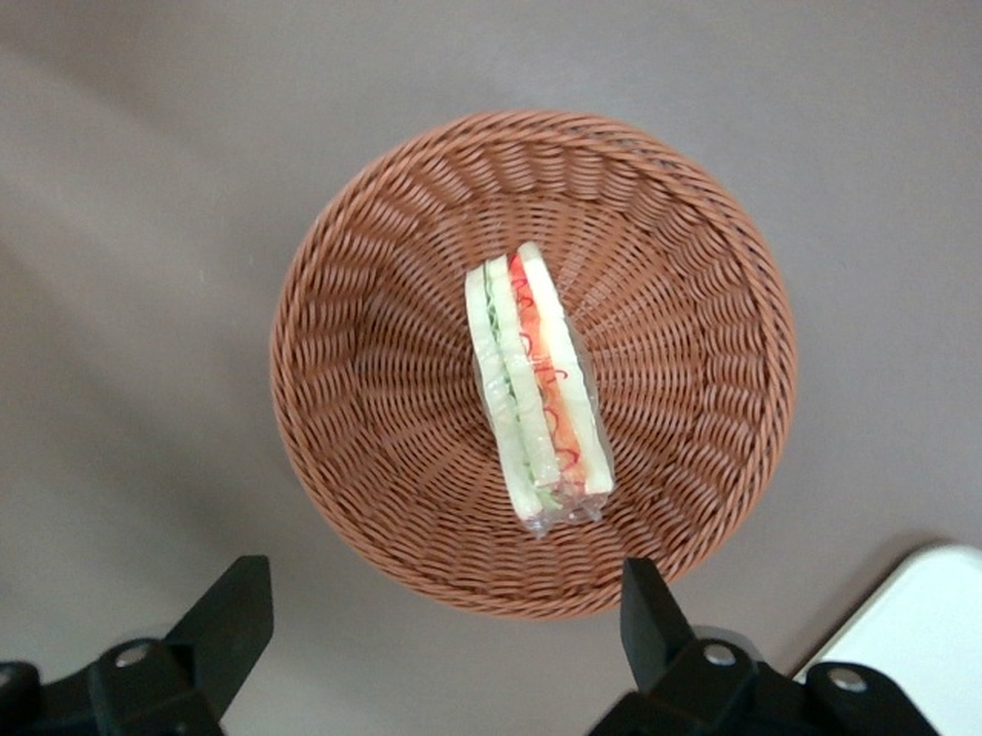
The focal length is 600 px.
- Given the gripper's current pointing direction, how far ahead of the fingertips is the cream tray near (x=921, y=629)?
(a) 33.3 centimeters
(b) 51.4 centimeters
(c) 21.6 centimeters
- c
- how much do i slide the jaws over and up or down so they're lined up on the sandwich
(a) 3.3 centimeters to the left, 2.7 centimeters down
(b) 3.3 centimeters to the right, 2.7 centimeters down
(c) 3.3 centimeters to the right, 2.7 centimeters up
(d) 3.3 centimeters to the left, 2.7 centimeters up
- c
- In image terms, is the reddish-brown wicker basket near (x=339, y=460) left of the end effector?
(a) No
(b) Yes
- b
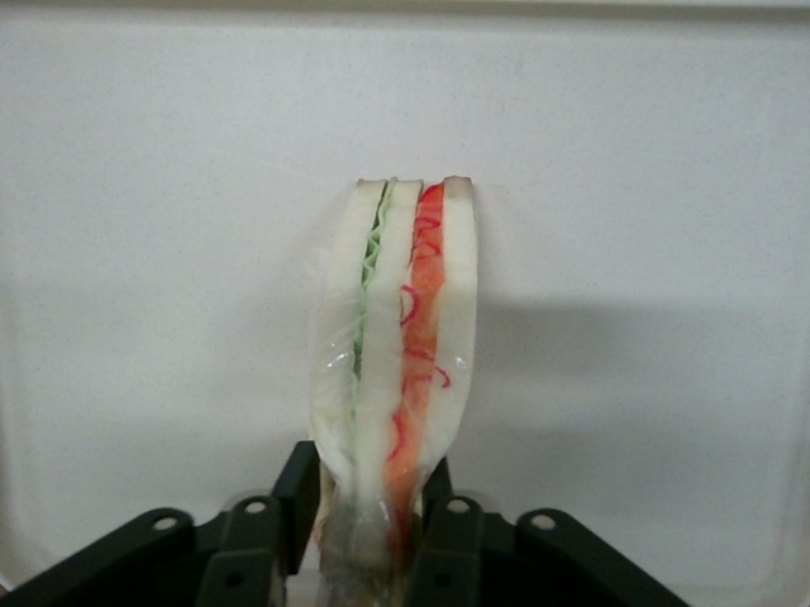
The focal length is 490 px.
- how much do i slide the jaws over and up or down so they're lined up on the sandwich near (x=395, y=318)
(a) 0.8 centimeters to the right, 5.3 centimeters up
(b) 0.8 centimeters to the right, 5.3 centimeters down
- a
